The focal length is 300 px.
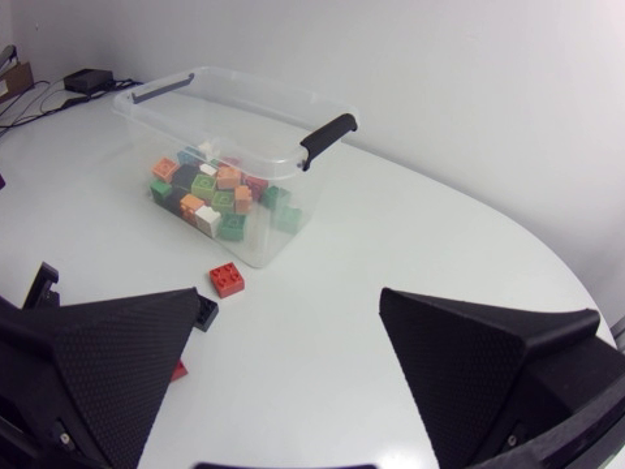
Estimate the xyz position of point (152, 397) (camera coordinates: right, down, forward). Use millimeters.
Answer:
(-43, 46, 64)

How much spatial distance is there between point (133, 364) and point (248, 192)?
233mm

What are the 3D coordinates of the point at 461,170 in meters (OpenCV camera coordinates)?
(0.329, -0.137, 0.581)

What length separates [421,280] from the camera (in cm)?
40.1

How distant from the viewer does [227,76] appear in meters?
0.40

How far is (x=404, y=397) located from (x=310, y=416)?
105 mm

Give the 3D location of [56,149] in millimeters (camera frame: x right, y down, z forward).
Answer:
(-601, -195, 483)

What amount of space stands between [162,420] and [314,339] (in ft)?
0.61

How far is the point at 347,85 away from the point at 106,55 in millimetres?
959

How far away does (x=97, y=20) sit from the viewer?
0.68 meters

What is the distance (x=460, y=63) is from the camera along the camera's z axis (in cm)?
44.3

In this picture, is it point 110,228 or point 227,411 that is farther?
point 110,228

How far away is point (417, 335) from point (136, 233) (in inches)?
16.04

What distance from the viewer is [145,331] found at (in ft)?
0.21

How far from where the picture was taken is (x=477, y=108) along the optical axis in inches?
19.04

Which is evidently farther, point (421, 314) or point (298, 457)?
point (298, 457)

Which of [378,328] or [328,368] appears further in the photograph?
[378,328]

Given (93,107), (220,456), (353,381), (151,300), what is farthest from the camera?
(93,107)

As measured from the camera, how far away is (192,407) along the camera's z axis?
238 mm

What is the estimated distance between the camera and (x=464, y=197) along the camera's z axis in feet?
1.90

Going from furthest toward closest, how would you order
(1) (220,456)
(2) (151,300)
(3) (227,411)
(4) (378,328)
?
(4) (378,328) > (3) (227,411) > (1) (220,456) > (2) (151,300)

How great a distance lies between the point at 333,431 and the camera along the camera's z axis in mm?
246

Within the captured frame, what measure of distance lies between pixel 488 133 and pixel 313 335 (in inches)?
20.17
